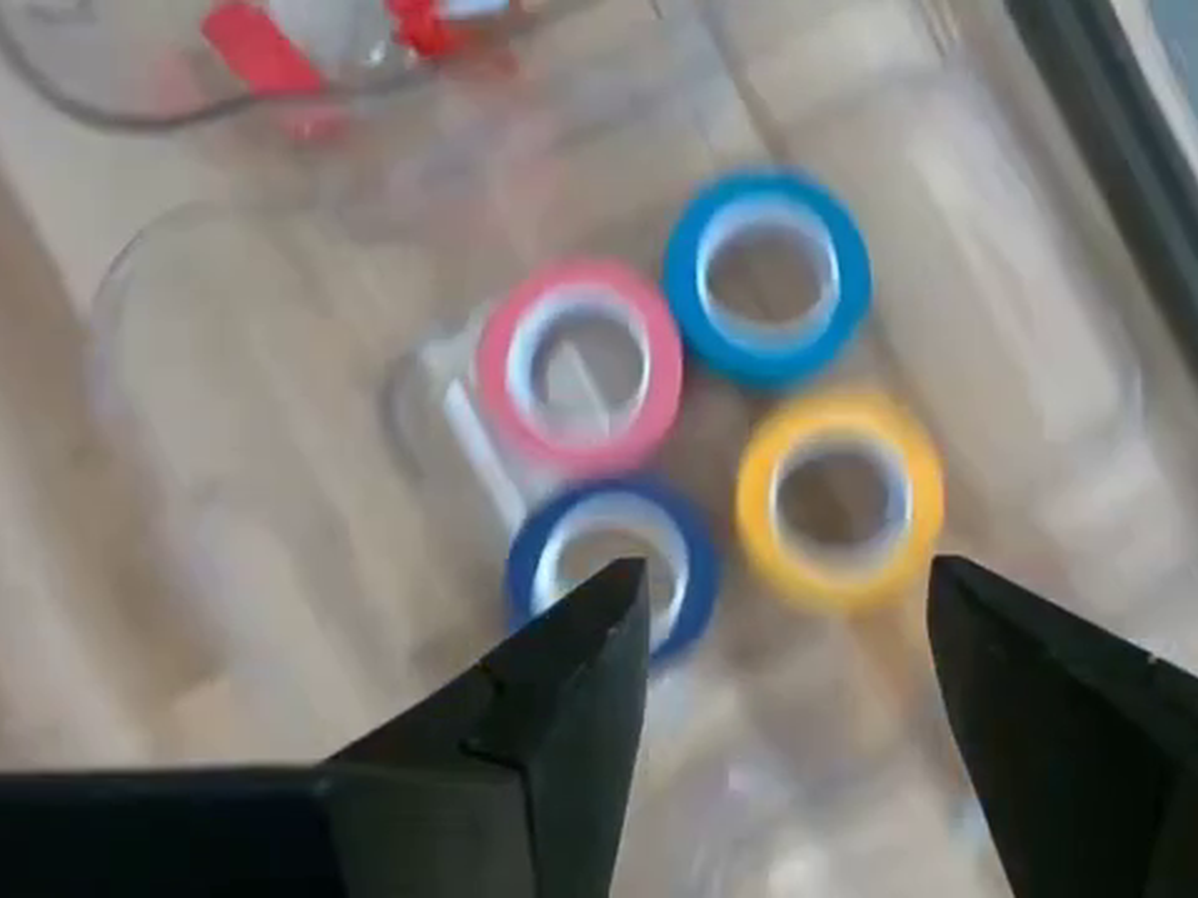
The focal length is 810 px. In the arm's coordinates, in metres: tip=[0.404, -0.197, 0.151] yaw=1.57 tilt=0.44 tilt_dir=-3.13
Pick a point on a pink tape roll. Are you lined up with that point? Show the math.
Pink tape roll: at (577, 288)
Spot straight below the gripper: (758, 546)
Offset right in the image ≈ -0.054 m
Offset up in the image ≈ 0.077 m
Image right, in the arm's axes = (cos(yaw), sin(yaw)) = (cos(1.57), sin(1.57)) = (0.001, 1.000)
Image up, in the arm's axes = (-sin(yaw), cos(yaw)) = (-1.000, 0.001)
Move = offset right × image right + offset up × image up = -0.054 × (0.001, 1.000) + 0.077 × (-1.000, 0.001) = (-0.077, -0.054) m
New position = tip + move = (0.404, -0.197) + (-0.077, -0.054) = (0.327, -0.251) m
Length of the move = √((-0.077)² + (-0.054)²) = 0.094 m
Lined up (within 0.02 m)? 0.094 ≥ 0.02, so no
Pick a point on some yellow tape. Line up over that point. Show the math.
Yellow tape: at (827, 584)
Spot straight below the gripper: (758, 546)
Offset right in the image ≈ 0.020 m
Offset up in the image ≈ -0.011 m
Image right, in the arm's axes = (cos(yaw), sin(yaw)) = (cos(1.57), sin(1.57)) = (0.001, 1.000)
Image up, in the arm's axes = (-sin(yaw), cos(yaw)) = (-1.000, 0.001)
Move = offset right × image right + offset up × image up = 0.020 × (0.001, 1.000) + (-0.011) × (-1.000, 0.001) = (0.011, 0.020) m
New position = tip + move = (0.404, -0.197) + (0.011, 0.020) = (0.415, -0.177) m
Length of the move = √(0.011² + 0.020²) = 0.023 m
Lined up before moving (within 0.02 m)? 0.023 ≥ 0.02, so no
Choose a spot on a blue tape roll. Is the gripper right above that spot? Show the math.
Blue tape roll: at (767, 357)
Spot straight below the gripper: (758, 546)
Offset right in the image ≈ 0.003 m
Offset up in the image ≈ 0.056 m
Image right, in the arm's axes = (cos(yaw), sin(yaw)) = (cos(1.57), sin(1.57)) = (0.001, 1.000)
Image up, in the arm's axes = (-sin(yaw), cos(yaw)) = (-1.000, 0.001)
Move = offset right × image right + offset up × image up = 0.003 × (0.001, 1.000) + 0.056 × (-1.000, 0.001) = (-0.056, 0.003) m
New position = tip + move = (0.404, -0.197) + (-0.056, 0.003) = (0.348, -0.194) m
Length of the move = √((-0.056)² + 0.003²) = 0.056 m
Lined up (within 0.02 m)? 0.056 ≥ 0.02, so no
